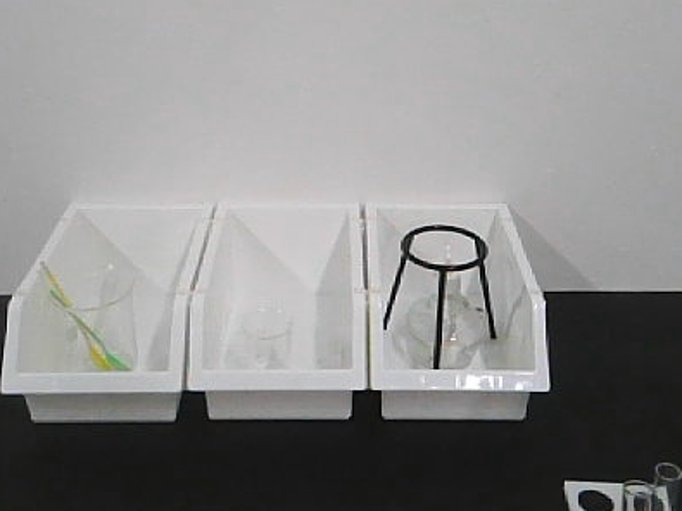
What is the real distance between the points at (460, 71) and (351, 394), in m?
0.337
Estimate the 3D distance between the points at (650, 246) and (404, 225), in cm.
27.9
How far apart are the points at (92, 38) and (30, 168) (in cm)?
16.3
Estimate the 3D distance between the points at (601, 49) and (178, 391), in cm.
52.3
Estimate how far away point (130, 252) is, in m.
0.922
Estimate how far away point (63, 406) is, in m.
0.764
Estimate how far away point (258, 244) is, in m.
0.923
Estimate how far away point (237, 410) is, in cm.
76.4
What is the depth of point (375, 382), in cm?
73.0
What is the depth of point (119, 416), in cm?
76.6
